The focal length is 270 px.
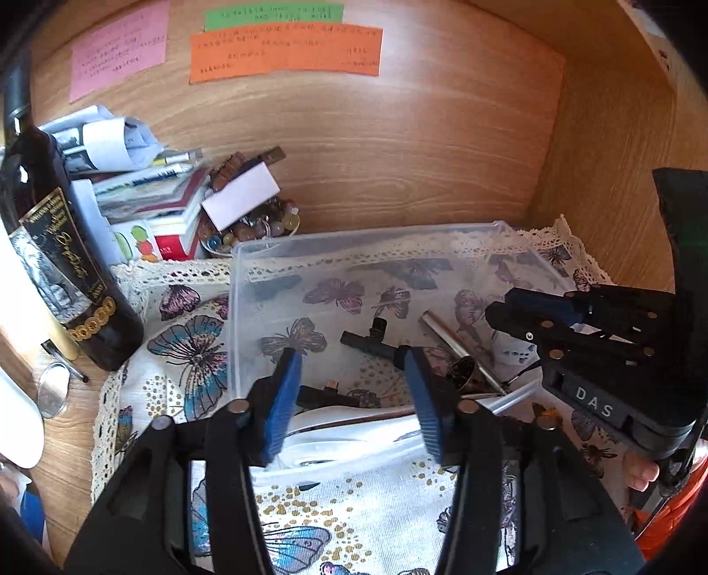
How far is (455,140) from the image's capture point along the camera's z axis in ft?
1.021

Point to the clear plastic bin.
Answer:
[239, 309]

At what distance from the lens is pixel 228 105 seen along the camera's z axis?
0.724 ft

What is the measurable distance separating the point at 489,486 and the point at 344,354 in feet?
0.552

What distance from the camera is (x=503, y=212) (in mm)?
411

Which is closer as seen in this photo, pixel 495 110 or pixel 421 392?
pixel 421 392

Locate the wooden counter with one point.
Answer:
(58, 464)

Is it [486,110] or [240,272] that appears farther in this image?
[486,110]

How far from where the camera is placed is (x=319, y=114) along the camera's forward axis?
257mm

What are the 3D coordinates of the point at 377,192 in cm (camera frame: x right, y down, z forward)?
(3.0, -12.2, 34.1)

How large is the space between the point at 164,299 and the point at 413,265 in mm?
262

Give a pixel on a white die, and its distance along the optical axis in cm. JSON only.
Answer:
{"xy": [515, 351], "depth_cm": 19.1}

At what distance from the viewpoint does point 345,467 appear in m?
0.128

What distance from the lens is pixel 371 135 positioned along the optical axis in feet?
0.944

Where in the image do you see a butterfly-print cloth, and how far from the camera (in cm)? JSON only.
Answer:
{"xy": [186, 349], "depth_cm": 18.5}

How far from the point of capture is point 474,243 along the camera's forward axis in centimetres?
33.3

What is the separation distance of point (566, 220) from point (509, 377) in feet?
1.022

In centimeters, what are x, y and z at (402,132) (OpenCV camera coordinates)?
(5.8, -18.8, 29.2)

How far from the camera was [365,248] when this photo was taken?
0.296m

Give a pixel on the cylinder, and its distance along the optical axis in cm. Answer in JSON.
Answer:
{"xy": [455, 343], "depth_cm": 20.7}

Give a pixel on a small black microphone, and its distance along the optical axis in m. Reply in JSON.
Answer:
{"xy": [369, 343], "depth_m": 0.201}

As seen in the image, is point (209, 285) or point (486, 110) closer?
point (209, 285)

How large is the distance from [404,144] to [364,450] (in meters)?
0.324
